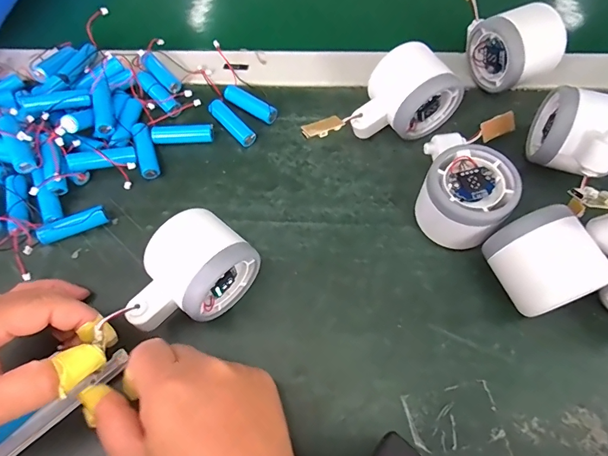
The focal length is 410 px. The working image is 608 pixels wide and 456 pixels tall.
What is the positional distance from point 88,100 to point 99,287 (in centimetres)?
16.3

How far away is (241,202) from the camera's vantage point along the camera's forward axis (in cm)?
32.9

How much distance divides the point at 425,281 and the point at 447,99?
147mm

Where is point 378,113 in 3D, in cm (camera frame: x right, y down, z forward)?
(6.0, -9.1, 32.7)

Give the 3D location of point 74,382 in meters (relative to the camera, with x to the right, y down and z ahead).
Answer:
(-0.125, 0.084, 0.222)

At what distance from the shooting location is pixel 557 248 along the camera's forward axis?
242 mm

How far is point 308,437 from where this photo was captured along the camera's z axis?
0.837 ft

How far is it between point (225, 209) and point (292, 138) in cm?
8.5

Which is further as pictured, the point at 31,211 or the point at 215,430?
the point at 31,211

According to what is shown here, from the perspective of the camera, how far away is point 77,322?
239 millimetres

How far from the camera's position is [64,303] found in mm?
234

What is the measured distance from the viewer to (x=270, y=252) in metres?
0.31

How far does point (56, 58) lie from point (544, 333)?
1.471 ft

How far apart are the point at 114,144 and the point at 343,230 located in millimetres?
202

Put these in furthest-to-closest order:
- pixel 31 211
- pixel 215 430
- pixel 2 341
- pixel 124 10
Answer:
1. pixel 124 10
2. pixel 31 211
3. pixel 2 341
4. pixel 215 430

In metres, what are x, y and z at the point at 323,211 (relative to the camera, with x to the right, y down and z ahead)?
(0.016, -0.013, 0.322)

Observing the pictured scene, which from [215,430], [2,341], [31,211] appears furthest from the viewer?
[31,211]

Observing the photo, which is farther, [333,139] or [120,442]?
[333,139]

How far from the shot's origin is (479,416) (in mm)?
256

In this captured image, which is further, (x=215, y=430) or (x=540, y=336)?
(x=540, y=336)

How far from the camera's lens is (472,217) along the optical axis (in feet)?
0.86

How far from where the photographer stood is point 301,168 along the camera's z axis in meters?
0.34

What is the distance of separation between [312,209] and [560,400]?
0.682 feet
